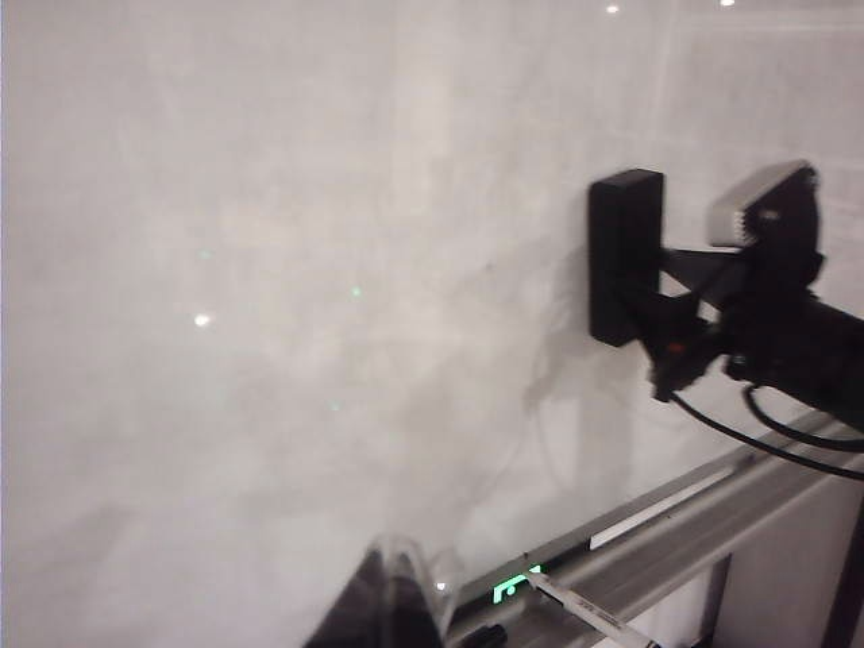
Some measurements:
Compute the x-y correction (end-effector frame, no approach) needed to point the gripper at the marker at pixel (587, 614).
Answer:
Right 118 mm, then down 345 mm
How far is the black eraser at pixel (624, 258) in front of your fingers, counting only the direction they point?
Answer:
Around 337 mm
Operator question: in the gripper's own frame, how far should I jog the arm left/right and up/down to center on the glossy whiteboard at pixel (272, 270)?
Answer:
Left 82 mm, then down 50 mm
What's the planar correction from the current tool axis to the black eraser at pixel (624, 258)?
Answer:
Right 133 mm, then down 88 mm
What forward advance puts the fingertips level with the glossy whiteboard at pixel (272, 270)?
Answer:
Around 227 mm
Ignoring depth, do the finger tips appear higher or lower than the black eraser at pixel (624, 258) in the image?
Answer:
Lower
